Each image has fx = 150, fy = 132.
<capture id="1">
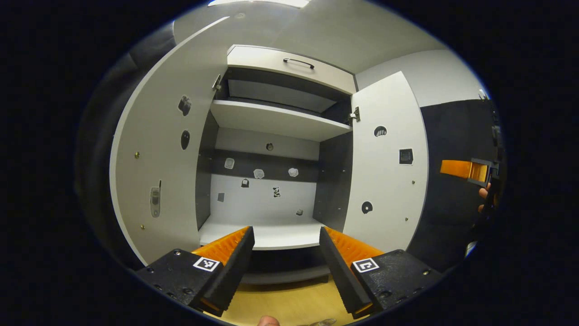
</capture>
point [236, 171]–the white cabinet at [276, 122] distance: 27.9cm
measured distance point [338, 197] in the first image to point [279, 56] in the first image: 62.9cm
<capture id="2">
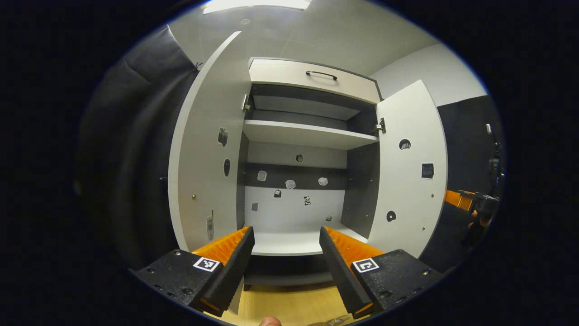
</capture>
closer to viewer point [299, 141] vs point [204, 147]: point [204, 147]
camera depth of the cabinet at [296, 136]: 51.0cm
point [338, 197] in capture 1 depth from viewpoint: 49.7cm
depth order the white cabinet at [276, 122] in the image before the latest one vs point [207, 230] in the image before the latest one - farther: the white cabinet at [276, 122] in the image before the latest one
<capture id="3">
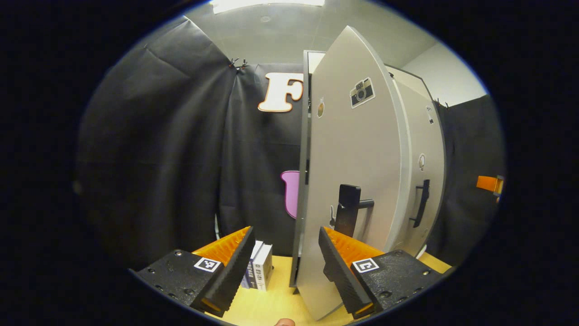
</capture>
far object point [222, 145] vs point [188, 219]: point [222, 145]
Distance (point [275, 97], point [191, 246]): 88.7cm
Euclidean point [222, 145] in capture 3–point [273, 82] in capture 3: 48.3cm
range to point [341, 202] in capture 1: 47.5cm
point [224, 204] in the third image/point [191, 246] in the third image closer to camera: point [191, 246] in the third image
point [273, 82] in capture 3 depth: 68.2cm
